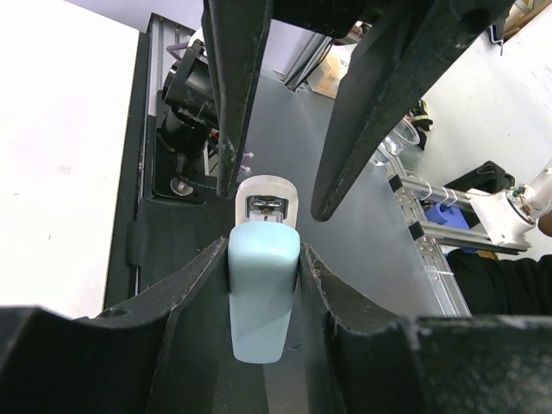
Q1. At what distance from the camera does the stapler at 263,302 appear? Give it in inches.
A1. roughly 5.6 in

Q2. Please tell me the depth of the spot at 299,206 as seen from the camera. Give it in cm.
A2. roughly 55.0 cm

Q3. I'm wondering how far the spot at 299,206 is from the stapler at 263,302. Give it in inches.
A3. roughly 16.2 in

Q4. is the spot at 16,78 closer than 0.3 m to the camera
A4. no

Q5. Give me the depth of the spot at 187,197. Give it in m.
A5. roughly 0.434 m

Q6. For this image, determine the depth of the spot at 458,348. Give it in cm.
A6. roughly 3.1 cm

